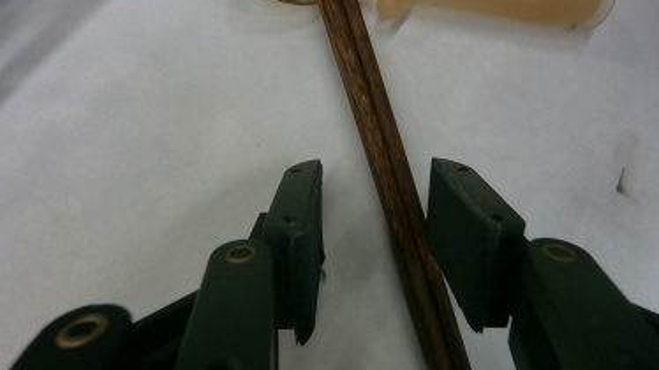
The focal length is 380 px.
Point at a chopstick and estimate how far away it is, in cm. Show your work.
Location: (429, 303)
Edges: (370, 168), (406, 157)
Size in the image = sqrt((406 - 370)^2 + (168 - 157)^2) = 38 px
True size ≈ 1.2 cm
Distance = focal length * true size / size in the image = 380 * 1.2 / 38 = 12.0 cm
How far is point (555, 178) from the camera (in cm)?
13.0
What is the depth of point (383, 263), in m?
0.116
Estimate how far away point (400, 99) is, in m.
0.129
